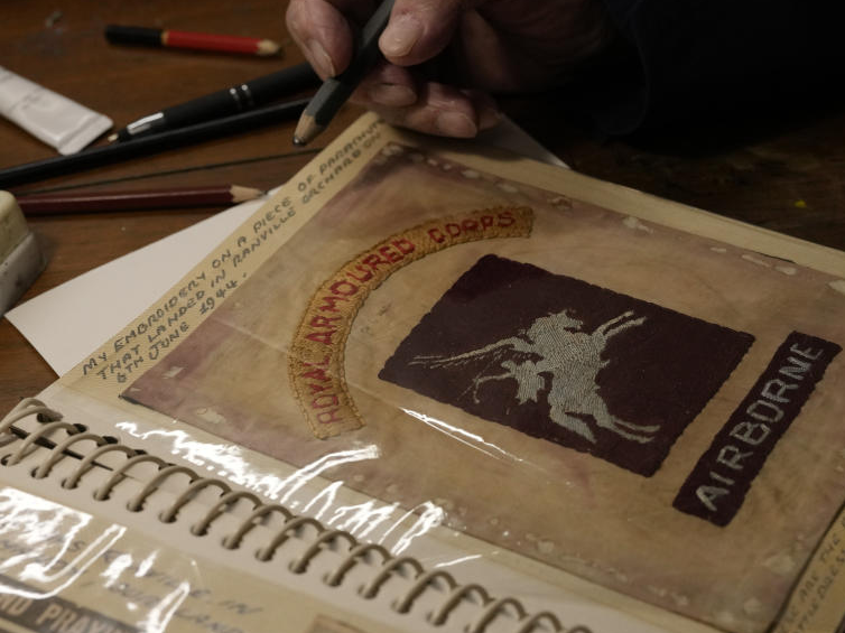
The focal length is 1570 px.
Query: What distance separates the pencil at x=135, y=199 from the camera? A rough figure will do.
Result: Roughly 55 cm.
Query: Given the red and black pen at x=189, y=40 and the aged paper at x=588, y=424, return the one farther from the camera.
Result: Farther: the red and black pen
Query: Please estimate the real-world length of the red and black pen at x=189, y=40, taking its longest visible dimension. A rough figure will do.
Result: 7 cm.
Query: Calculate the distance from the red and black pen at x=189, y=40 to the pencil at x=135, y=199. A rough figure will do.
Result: 10 cm or so.
